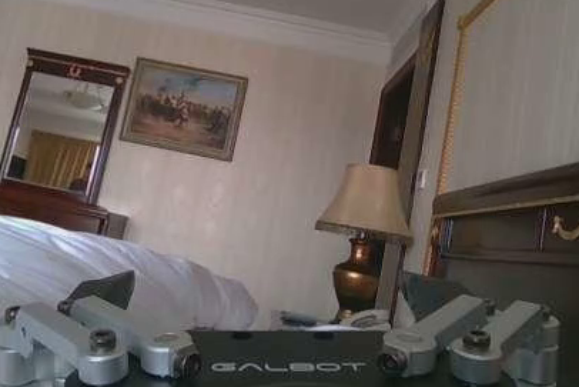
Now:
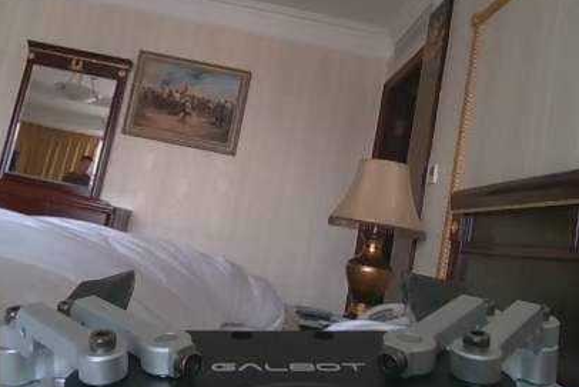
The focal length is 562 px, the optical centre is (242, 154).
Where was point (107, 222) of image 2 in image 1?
[101, 227]
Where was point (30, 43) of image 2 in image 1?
[29, 51]
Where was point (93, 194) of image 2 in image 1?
[90, 200]
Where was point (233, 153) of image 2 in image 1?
[229, 159]
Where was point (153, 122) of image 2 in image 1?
[150, 128]
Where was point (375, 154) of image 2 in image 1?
[372, 161]
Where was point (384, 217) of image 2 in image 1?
[370, 222]
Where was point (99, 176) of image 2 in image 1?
[96, 182]
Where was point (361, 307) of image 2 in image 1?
[347, 313]
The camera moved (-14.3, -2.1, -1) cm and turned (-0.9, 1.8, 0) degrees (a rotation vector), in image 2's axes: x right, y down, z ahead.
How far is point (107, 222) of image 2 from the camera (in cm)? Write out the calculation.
In image 1: (101, 227)
Lens distortion: small
Without the rotation = (101, 227) rotated by (0.9, -1.8, 0) degrees = (82, 219)
Parallax in x = 82 - 107 = -25 px
Pixels from centre = 82 - 242 = -160 px
Depth = (focal length * move right - pixels from centre * move ahead) / parallax = (562 * (-14.3) - (-160) * (-1)) / (-25) = (-8036.6 - 160) / (-25) = -8196.6 / (-25) = 327.9 cm
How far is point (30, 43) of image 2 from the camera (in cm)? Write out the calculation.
In image 1: (29, 51)
Lens distortion: small
Without the rotation = (29, 51) rotated by (0.9, -1.8, 0) degrees = (8, 40)
Parallax in x = 8 - 30 = -22 px
Pixels from centre = 8 - 242 = -234 px
Depth = (focal length * move right - pixels from centre * move ahead) / parallax = (562 * (-14.3) - (-234) * (-1)) / (-22) = (-8036.6 - 234) / (-22) = -8270.6 / (-22) = 375.9 cm
